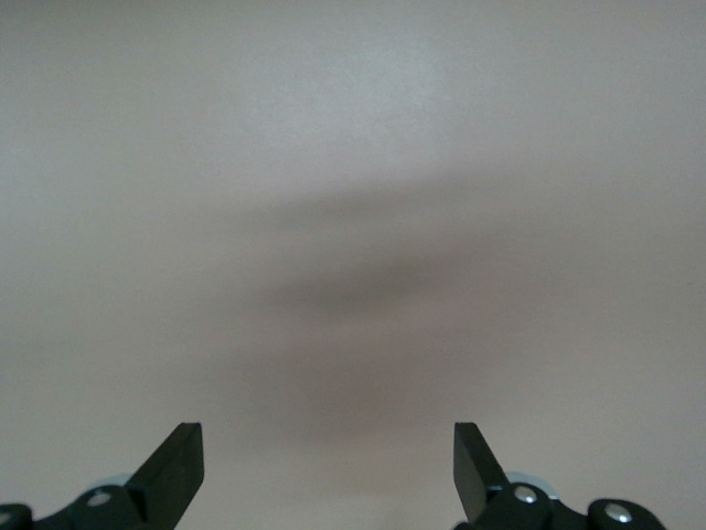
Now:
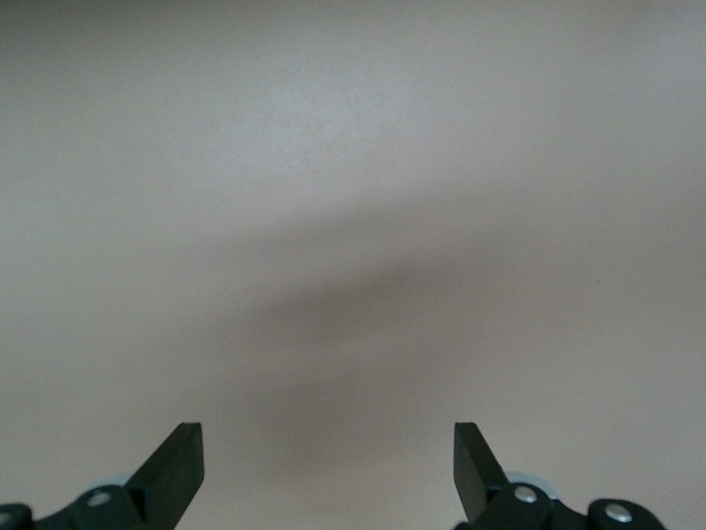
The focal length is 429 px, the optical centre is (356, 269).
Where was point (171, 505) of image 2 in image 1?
on the gripper
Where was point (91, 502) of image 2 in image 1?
on the gripper
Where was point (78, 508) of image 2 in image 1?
on the gripper
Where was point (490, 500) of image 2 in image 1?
on the gripper
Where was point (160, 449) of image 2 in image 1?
on the gripper
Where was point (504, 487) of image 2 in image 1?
on the gripper
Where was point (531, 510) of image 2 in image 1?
on the gripper
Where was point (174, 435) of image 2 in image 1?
on the gripper
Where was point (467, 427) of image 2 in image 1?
on the gripper
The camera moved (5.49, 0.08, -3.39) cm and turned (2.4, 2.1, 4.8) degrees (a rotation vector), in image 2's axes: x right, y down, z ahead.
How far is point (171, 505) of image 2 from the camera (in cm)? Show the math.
Match in image 1: it moves with the camera, so can't triangulate
Depth ≈ 12.4 cm
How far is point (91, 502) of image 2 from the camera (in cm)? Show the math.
Match in image 1: it moves with the camera, so can't triangulate
Depth ≈ 9.8 cm
